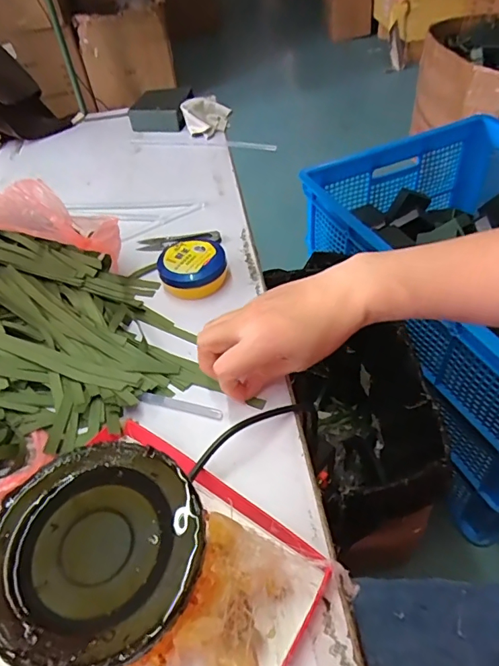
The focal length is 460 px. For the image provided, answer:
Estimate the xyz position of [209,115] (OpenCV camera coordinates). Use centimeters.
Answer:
(-6.8, -36.9, 77.9)

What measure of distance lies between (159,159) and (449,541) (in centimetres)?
100.4

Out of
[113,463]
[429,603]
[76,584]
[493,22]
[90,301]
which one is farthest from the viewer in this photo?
[493,22]

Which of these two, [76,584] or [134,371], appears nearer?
[76,584]

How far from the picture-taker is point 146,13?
234.8cm

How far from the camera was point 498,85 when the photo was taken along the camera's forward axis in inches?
55.16

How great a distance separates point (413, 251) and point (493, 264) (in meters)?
0.056

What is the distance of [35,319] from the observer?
1.499 feet

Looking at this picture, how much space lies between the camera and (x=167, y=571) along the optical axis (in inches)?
9.18

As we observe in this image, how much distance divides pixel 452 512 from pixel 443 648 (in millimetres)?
723

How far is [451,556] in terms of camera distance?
1035 mm

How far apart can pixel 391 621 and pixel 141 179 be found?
0.618 meters

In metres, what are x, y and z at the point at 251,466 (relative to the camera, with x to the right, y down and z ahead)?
(0.001, 0.104, 0.357)

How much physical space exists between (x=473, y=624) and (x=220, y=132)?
28.25 inches

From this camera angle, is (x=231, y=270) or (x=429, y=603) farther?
(x=231, y=270)

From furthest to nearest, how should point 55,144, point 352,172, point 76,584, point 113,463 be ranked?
1. point 352,172
2. point 55,144
3. point 113,463
4. point 76,584

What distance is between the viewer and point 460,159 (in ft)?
3.904

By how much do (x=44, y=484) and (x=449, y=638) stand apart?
1.067 ft

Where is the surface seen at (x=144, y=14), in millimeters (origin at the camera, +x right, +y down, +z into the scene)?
(-535, -1629, 2351)

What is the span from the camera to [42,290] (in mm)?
482

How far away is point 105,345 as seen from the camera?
433 millimetres

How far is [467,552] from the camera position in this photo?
3.384 feet
